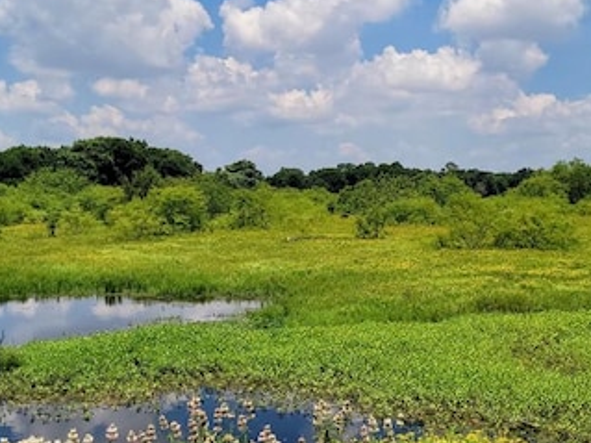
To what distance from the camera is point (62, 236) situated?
5545 centimetres

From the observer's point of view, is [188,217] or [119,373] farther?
[188,217]

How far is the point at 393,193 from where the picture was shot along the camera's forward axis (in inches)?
2918

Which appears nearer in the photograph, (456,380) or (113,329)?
(456,380)

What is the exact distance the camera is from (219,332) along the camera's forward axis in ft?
74.2

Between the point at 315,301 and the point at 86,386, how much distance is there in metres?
10.5

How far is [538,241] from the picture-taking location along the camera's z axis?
4259 centimetres

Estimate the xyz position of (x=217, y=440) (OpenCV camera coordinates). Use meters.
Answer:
(-1.19, 3.38, 12.67)

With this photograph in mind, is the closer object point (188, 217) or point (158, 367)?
point (158, 367)

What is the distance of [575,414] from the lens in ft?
49.0

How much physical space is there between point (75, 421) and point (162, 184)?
64654 millimetres

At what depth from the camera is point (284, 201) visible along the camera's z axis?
223 feet

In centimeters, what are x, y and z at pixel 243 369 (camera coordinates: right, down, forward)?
(-120, 348, 1911)

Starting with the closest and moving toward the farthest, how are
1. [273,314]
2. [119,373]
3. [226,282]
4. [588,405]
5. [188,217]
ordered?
[588,405] → [119,373] → [273,314] → [226,282] → [188,217]

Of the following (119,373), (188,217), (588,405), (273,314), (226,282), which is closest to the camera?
(588,405)

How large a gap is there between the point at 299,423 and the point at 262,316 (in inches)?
388

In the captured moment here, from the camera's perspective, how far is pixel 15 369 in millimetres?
19605

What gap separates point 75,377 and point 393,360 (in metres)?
7.37

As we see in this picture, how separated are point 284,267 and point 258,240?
1451cm

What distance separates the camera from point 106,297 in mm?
32676

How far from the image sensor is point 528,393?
629 inches

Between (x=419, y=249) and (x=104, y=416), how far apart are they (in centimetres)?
2856

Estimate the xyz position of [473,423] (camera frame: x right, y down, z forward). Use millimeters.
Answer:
(3344, 3788, 14901)
